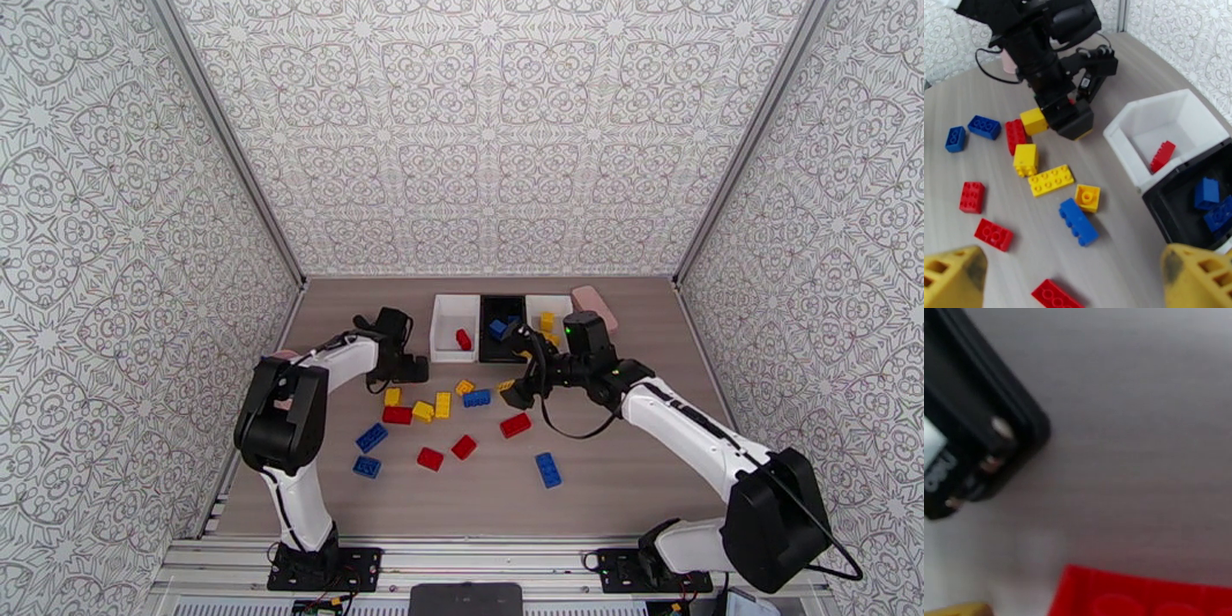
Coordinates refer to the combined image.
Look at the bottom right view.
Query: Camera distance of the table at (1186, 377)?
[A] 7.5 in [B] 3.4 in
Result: B
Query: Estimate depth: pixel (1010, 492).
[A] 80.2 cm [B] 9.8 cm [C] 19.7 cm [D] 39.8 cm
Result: B
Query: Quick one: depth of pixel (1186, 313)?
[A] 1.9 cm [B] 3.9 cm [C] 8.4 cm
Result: C
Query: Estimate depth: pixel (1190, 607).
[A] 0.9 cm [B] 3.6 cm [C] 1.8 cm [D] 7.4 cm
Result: D
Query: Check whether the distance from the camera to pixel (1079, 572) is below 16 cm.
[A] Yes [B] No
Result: A
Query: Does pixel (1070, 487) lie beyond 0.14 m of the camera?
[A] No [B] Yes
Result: A
